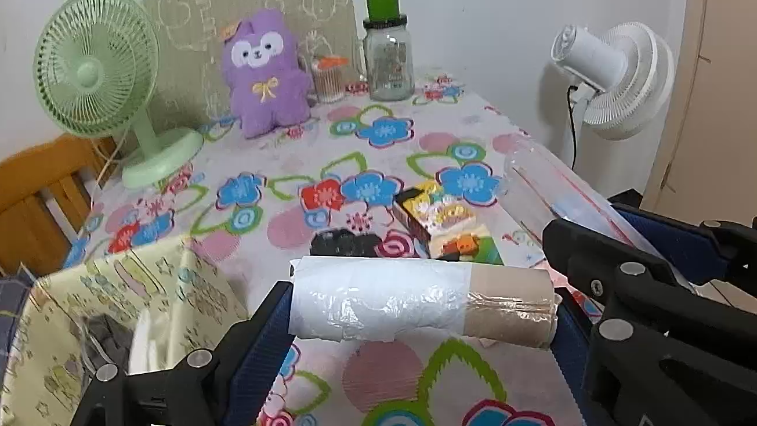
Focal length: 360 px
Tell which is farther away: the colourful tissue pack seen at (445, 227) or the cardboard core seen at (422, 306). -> The farther one is the colourful tissue pack.
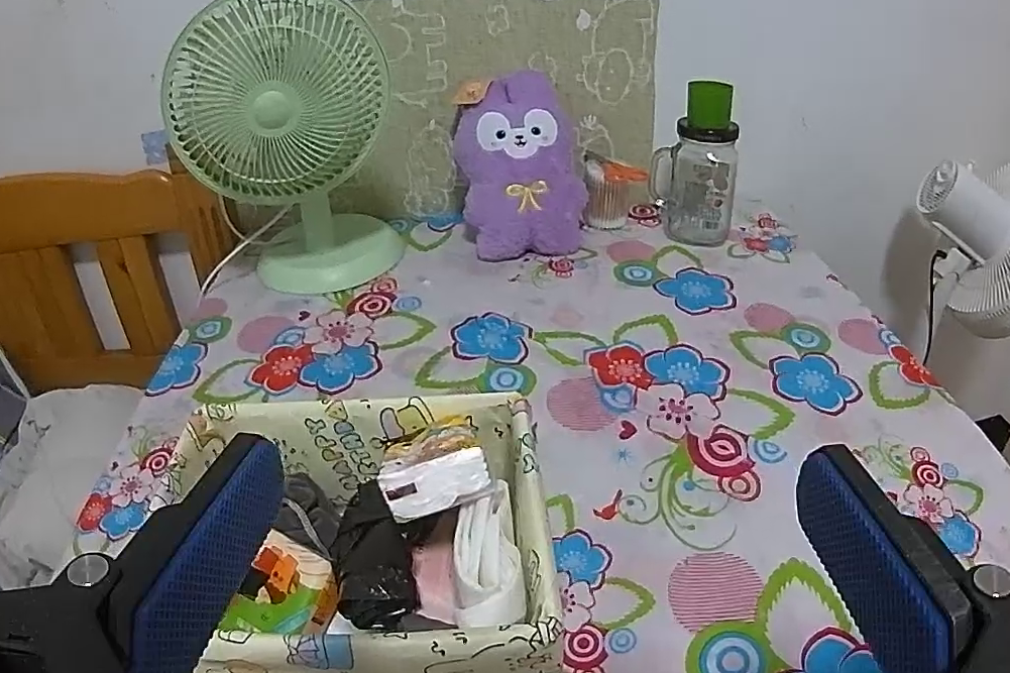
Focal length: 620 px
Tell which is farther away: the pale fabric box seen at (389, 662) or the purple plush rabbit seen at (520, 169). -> The farther one is the purple plush rabbit.
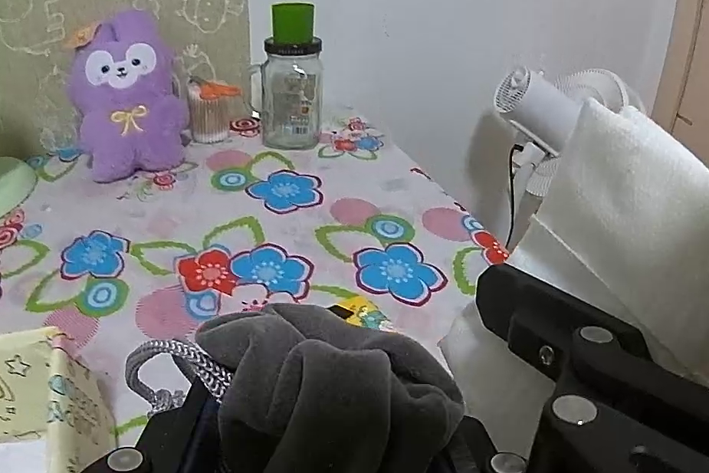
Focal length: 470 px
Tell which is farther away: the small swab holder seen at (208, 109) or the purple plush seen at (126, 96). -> The farther one is the small swab holder.
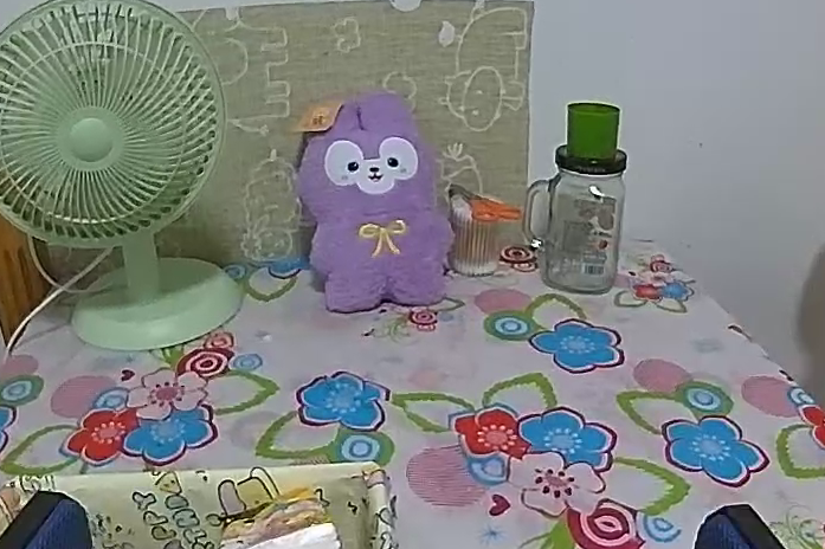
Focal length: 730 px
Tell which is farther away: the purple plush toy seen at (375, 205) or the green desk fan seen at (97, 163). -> The farther one is the purple plush toy.
